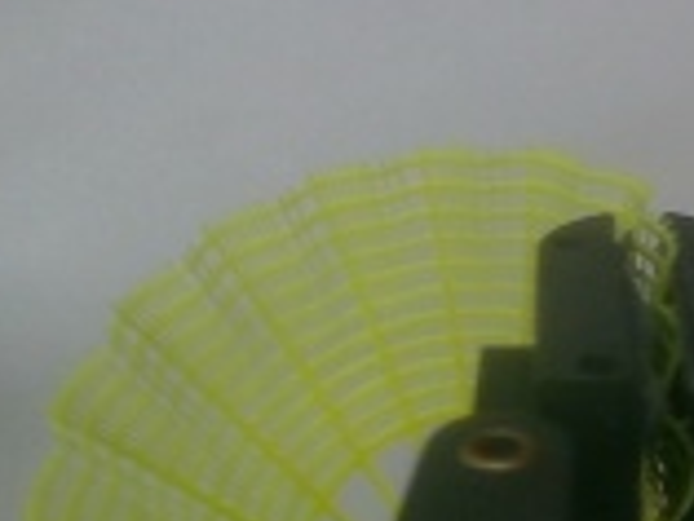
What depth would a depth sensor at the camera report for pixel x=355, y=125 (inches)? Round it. 9 inches.
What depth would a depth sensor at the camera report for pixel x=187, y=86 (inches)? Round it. 10 inches.
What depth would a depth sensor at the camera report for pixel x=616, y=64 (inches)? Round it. 8 inches.
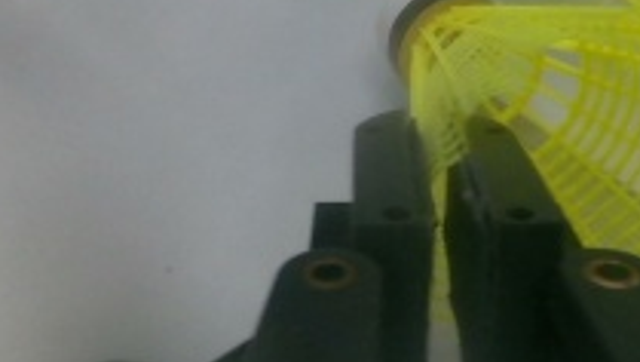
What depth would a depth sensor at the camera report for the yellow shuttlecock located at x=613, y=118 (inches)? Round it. 5 inches.
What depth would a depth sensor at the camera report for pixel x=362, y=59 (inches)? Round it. 7 inches.
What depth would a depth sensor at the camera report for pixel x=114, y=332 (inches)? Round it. 6 inches.
